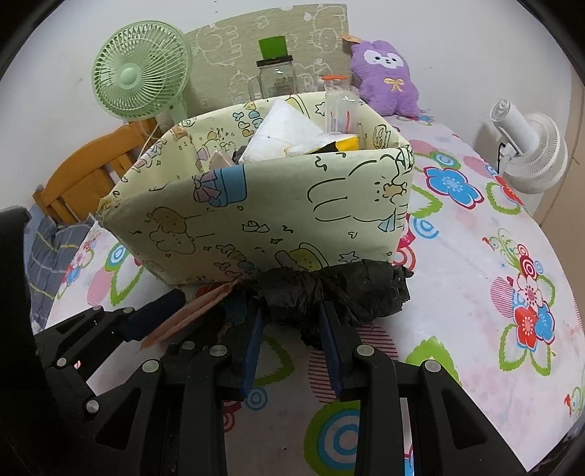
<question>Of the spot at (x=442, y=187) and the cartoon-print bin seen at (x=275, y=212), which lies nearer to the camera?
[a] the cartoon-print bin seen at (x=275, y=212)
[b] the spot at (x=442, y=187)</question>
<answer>a</answer>
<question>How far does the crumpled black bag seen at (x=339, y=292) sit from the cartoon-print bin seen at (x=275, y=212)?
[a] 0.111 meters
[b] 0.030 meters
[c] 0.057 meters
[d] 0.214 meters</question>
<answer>c</answer>
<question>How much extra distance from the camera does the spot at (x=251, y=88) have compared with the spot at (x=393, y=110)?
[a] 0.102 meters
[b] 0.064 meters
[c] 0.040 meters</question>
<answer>a</answer>
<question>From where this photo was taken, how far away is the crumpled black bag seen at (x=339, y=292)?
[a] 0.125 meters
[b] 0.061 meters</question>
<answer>a</answer>
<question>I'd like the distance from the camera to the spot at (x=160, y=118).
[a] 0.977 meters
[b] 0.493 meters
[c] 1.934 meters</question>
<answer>b</answer>
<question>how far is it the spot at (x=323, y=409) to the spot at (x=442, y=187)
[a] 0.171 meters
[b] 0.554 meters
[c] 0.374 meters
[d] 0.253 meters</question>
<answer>d</answer>
